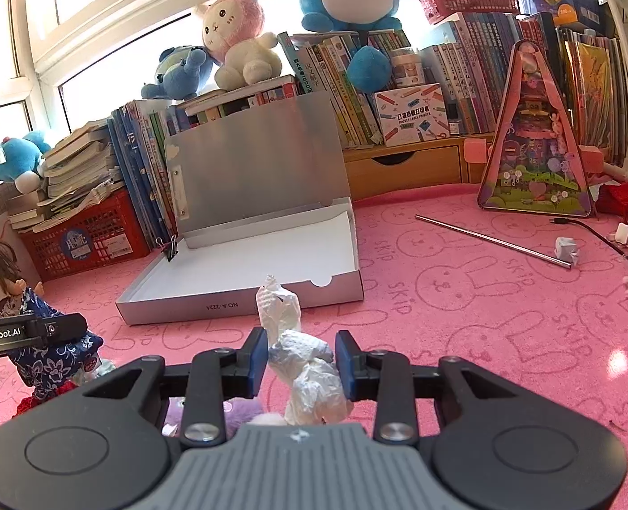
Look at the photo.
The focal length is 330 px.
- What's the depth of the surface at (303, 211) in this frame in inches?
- 20.5 inches
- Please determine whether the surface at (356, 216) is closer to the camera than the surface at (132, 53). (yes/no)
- Yes
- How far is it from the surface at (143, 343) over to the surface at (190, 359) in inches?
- 3.1 inches
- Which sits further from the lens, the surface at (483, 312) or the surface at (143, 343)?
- The surface at (143, 343)
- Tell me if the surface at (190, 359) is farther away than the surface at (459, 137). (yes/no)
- No
